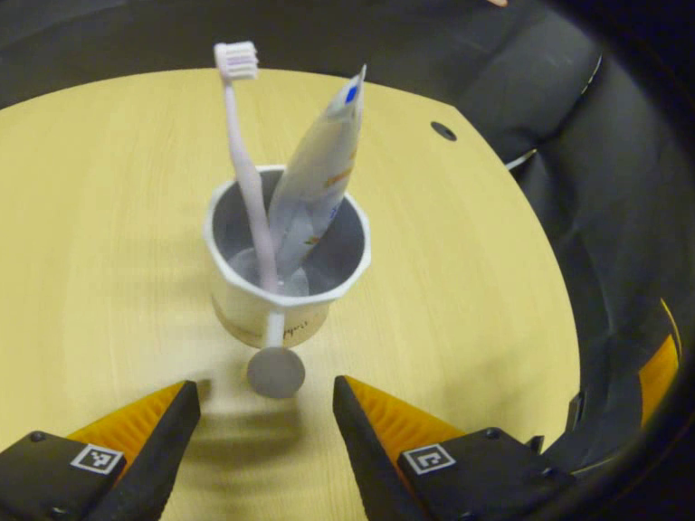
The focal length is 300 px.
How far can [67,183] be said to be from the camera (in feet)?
0.641

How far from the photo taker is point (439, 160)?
450mm

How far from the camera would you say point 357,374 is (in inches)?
9.46

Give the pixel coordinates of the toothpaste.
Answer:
[317, 181]

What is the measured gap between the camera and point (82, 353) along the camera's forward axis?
0.149 meters

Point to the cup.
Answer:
(282, 273)

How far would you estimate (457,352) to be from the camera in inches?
11.58

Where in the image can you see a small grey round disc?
[275,372]

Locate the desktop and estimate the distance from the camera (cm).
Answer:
[34, 279], 14.7 cm

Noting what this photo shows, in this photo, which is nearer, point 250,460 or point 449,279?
point 250,460

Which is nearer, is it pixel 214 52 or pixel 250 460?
pixel 250 460

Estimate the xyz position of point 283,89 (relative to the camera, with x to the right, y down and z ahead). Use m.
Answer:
(-0.083, -0.322, 0.396)

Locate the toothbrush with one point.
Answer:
(244, 172)

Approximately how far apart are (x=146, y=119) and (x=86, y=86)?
0.235 m

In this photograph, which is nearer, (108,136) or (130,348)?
(130,348)

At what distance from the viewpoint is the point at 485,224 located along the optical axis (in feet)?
1.369

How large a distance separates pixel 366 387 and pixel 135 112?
17.60 inches

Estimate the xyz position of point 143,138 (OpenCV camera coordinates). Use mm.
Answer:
(-235, -176, 258)

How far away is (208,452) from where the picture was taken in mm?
160

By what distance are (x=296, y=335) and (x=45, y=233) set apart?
278mm

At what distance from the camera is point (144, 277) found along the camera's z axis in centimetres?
20.1

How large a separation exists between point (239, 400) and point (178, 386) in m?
0.084
